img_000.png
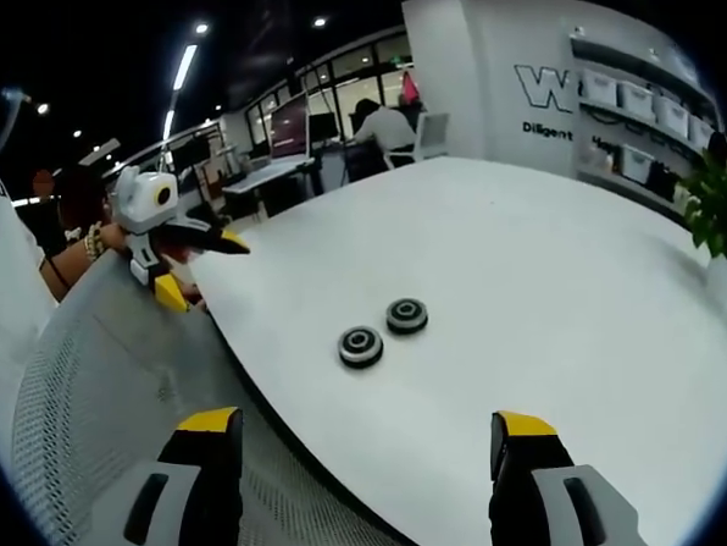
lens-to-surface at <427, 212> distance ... 53.6cm
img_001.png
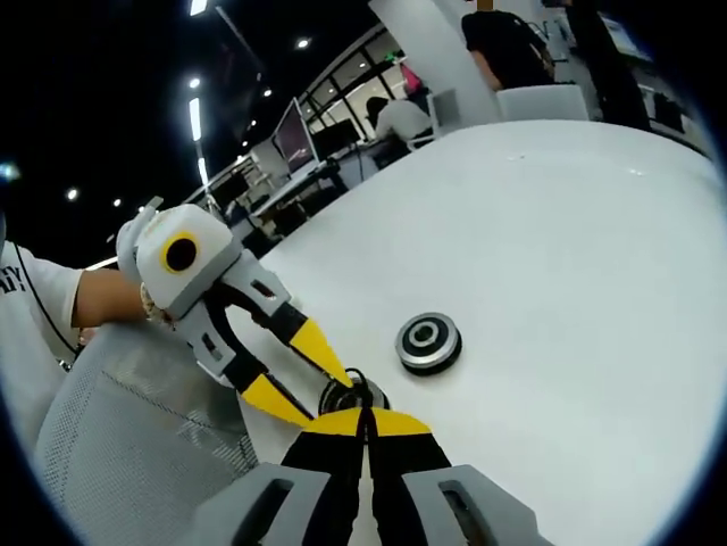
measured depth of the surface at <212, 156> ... 350.8cm
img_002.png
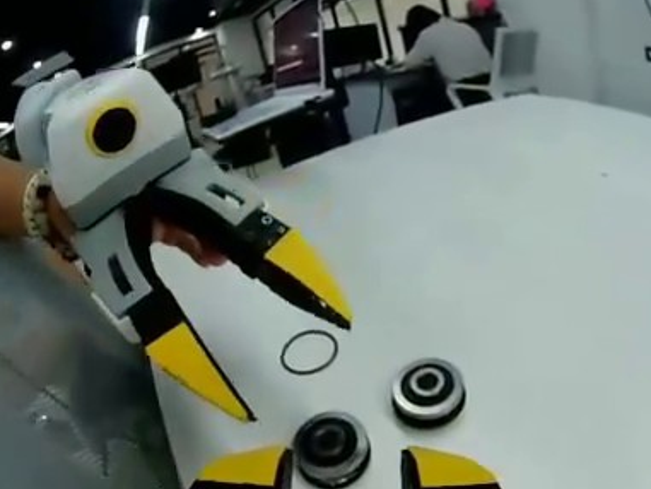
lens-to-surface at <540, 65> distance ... 173.0cm
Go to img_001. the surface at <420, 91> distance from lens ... 168.3cm
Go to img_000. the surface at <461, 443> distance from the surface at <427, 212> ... 46.7cm
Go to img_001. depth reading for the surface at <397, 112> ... 159.4cm
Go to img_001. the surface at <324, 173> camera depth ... 69.9cm
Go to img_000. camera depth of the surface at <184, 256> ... 28.9cm
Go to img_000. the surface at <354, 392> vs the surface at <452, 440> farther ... The surface at <354, 392>
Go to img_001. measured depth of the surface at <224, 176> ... 425.9cm
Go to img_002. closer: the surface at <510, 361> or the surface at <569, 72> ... The surface at <510, 361>
